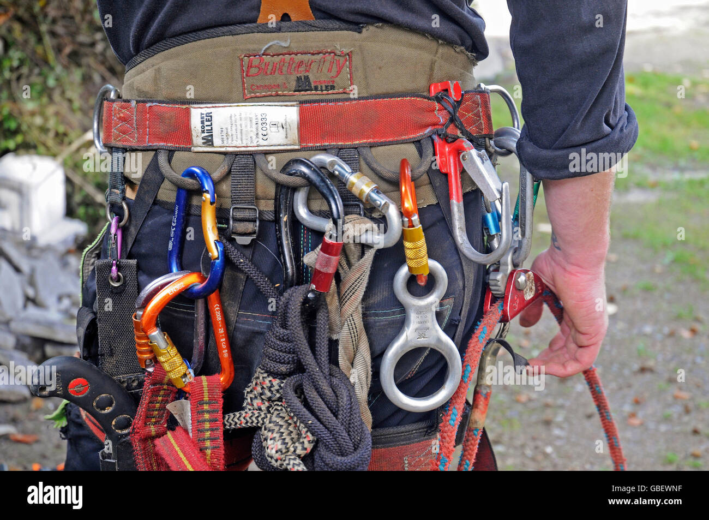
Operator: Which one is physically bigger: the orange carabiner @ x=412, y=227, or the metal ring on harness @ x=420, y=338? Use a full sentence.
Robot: Between the orange carabiner @ x=412, y=227 and the metal ring on harness @ x=420, y=338, the one that would be longer end to end is the metal ring on harness.
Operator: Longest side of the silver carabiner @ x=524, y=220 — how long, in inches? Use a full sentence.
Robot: The longest measurement of the silver carabiner @ x=524, y=220 is around 5.7 in.
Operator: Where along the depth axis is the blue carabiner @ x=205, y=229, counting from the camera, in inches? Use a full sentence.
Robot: The camera sees the blue carabiner @ x=205, y=229 at a depth of 32.5 in.
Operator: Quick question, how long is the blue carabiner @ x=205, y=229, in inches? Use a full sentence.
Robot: Physically, the blue carabiner @ x=205, y=229 is about 4.3 in in length.
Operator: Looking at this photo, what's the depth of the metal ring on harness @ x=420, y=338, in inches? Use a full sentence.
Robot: The depth of the metal ring on harness @ x=420, y=338 is 33.3 in.
